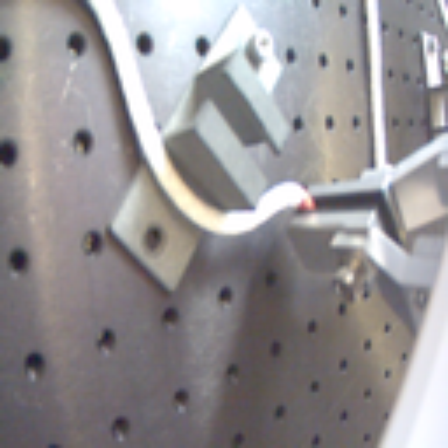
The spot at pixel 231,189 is 23 millimetres above the table.
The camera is 111 millimetres above the table.
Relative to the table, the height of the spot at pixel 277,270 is 0 millimetres.
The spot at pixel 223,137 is 27 millimetres above the table.
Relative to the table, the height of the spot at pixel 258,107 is 27 millimetres.
